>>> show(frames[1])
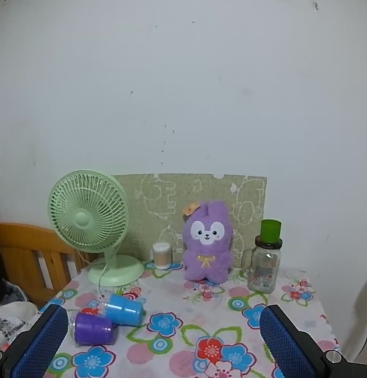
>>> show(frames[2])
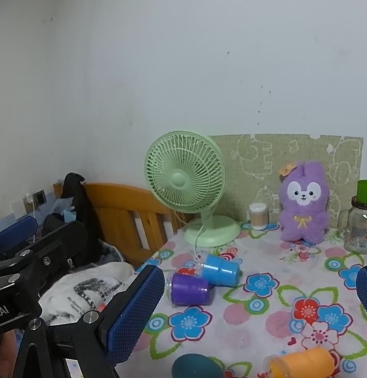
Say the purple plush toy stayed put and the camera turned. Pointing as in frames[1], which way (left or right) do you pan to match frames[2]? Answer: Left.
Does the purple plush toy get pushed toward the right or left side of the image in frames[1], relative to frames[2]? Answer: Left.
